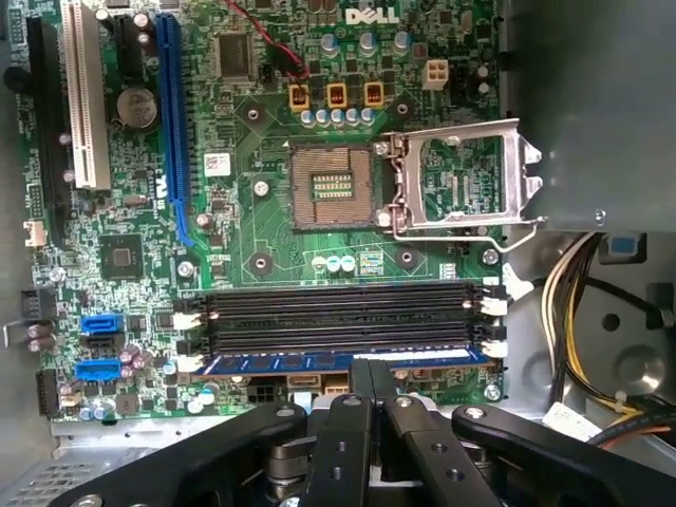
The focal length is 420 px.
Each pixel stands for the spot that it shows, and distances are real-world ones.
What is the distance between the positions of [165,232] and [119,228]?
0.078ft

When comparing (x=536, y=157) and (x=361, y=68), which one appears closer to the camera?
(x=536, y=157)

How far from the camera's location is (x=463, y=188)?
0.696 ft

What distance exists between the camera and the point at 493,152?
21.0 centimetres

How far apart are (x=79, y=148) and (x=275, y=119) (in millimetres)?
93

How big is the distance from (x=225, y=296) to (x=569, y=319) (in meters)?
0.179

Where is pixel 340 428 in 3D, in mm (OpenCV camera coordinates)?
(0, 41, 100)

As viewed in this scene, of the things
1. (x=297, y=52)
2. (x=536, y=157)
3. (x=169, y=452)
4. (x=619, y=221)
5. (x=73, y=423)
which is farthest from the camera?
(x=73, y=423)

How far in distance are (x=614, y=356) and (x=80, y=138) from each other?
0.298 metres

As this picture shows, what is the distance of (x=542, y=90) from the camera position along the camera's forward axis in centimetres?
18.5

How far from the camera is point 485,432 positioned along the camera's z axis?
0.103m

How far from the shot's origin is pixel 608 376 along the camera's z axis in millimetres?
231

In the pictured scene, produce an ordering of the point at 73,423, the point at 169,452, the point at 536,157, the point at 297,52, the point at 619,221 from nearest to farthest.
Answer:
the point at 169,452 < the point at 619,221 < the point at 536,157 < the point at 297,52 < the point at 73,423

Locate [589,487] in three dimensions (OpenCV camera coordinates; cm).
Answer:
(5.0, 4.5, 8.2)

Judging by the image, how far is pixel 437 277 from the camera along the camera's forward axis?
216mm

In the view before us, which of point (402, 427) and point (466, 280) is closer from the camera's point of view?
point (402, 427)

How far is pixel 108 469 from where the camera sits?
0.210 metres

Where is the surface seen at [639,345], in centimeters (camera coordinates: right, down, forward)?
(16.7, 4.9, 22.9)

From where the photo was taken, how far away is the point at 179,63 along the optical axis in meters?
0.203

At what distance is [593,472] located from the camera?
8.2 centimetres

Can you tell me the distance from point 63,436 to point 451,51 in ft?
0.956

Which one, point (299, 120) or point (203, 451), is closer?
point (203, 451)

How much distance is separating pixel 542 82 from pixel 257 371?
0.602 feet
